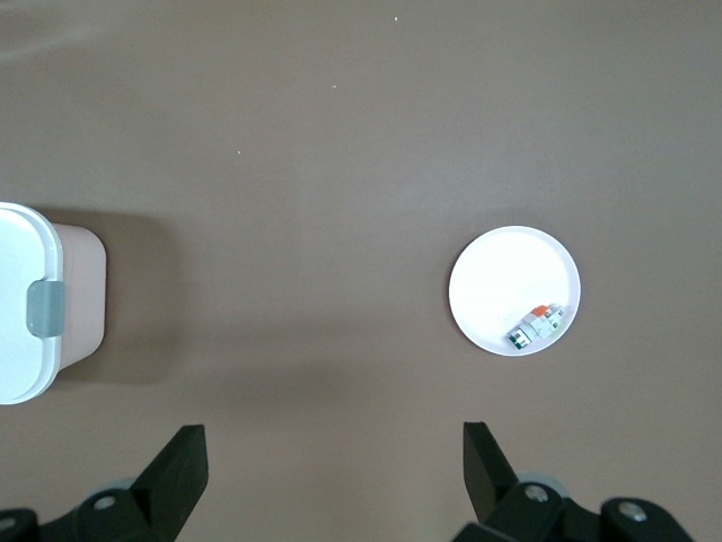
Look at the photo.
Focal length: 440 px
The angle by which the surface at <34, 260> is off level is 2 degrees.
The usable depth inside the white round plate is 0.014 meters.
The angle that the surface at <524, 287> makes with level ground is 3 degrees.
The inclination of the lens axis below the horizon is 86 degrees.
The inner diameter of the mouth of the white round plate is 0.174 meters.
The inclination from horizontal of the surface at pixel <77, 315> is 79 degrees.
